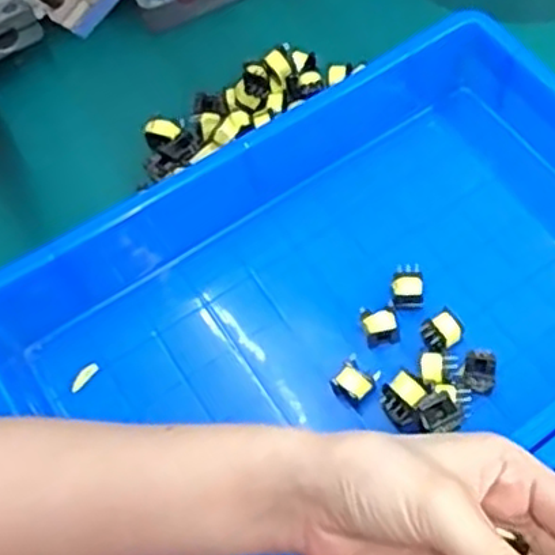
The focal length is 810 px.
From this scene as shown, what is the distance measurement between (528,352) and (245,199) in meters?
0.203

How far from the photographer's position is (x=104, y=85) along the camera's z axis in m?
0.643

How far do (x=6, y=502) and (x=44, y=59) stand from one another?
35.9 cm

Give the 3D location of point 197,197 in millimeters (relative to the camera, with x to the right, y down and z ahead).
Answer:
(-50, -51, 530)

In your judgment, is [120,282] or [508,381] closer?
[508,381]

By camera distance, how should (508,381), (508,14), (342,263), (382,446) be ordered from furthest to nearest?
(508,14)
(342,263)
(508,381)
(382,446)

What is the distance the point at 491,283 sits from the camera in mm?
495

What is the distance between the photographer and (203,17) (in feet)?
2.074

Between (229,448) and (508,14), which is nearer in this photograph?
(229,448)

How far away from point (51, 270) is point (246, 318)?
121 mm

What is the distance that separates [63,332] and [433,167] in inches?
9.97

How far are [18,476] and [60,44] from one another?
0.356 m

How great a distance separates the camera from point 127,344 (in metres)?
0.499

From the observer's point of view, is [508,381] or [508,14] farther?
[508,14]

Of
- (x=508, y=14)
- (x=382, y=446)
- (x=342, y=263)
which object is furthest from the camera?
(x=508, y=14)

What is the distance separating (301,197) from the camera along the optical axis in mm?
531

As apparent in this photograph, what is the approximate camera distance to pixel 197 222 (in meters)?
0.529

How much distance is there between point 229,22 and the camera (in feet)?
2.119

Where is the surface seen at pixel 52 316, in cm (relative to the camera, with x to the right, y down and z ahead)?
(-13.2, 2.2, 50.9)

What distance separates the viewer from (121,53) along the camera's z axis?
0.628 m

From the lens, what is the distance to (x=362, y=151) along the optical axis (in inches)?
21.25

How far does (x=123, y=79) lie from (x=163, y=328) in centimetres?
23.9

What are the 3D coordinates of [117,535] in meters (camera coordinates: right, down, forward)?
(-0.064, 0.104, 0.351)
